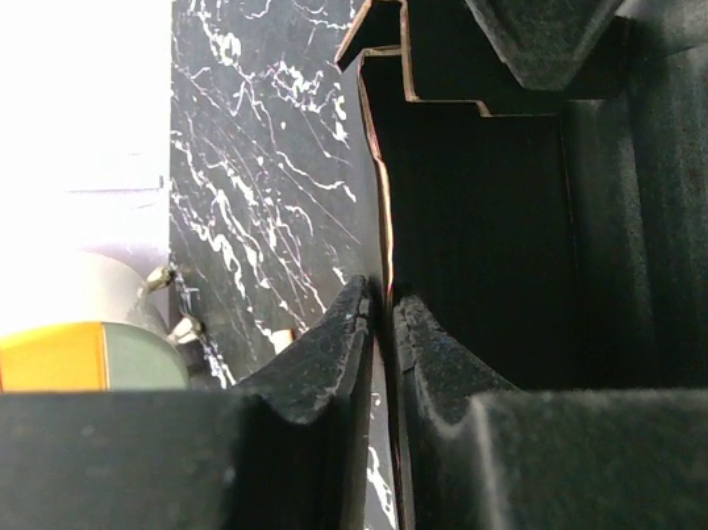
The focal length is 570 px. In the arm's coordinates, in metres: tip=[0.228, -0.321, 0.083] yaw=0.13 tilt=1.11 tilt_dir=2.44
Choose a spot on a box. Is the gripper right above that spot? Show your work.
Box: pixel (478, 215)
Spot straight below the gripper: (559, 253)
Offset right in the image ~ 0.006 m (measured in the arm's xy plane; from this camera angle, the point appears left of the landing spot)
Offset up in the image ~ 0.017 m
Image right, in the arm's axes = (cos(yaw), sin(yaw)) = (cos(0.13), sin(0.13)) = (0.992, 0.130)
Image up, in the arm's axes = (-sin(yaw), cos(yaw)) = (-0.130, 0.992)
Move = offset right * image right + offset up * image up = 0.006 * (0.992, 0.130) + 0.017 * (-0.130, 0.992) = (0.004, 0.018) m
Goal = tip + move = (0.228, -0.321) + (0.004, 0.018) = (0.232, -0.303) m
Length of the move = sqrt(0.004**2 + 0.018**2) = 0.018 m
Lined up (within 0.02 m)? 0.018 < 0.02, so yes
